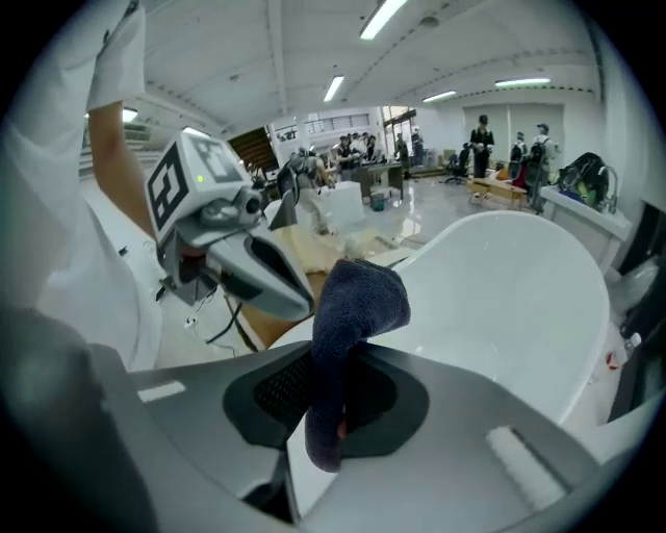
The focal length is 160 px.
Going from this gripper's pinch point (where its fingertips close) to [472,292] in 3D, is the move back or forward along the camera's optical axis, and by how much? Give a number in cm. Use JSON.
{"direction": "forward", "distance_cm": 51.7}

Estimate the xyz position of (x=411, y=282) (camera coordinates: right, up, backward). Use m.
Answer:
(0.301, -0.072, -0.561)

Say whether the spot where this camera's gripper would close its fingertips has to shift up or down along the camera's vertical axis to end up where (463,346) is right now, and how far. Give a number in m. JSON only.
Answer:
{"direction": "down", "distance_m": 0.349}

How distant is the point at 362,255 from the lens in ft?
2.62

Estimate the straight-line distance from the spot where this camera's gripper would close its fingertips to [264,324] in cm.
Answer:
44.2

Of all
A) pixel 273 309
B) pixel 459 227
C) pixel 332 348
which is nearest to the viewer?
pixel 332 348

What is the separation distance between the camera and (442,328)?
68.0 cm

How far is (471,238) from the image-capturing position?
576mm

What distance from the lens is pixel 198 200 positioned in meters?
0.09

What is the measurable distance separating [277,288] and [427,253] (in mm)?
583

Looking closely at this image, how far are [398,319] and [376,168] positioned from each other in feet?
10.44

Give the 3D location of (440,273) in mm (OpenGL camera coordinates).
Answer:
(469, -41, -605)

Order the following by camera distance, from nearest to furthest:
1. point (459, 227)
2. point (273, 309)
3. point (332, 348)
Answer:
1. point (332, 348)
2. point (273, 309)
3. point (459, 227)

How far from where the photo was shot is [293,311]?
0.452 feet

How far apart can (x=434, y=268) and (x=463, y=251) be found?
198 millimetres

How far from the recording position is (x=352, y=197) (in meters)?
2.25

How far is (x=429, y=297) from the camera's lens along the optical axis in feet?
2.06

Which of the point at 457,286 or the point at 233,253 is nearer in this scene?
the point at 233,253

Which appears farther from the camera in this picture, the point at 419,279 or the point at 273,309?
the point at 419,279

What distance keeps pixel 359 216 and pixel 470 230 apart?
6.436 ft

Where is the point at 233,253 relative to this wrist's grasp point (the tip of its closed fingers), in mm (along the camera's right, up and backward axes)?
(-70, 61, -4)

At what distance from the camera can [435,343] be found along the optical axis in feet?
2.14

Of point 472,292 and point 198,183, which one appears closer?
point 198,183

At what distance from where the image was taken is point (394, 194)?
10.034 ft

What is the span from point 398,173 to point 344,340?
3.47 meters

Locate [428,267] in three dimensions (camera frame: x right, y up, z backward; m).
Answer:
(0.377, -0.013, -0.565)

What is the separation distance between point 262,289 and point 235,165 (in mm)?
121
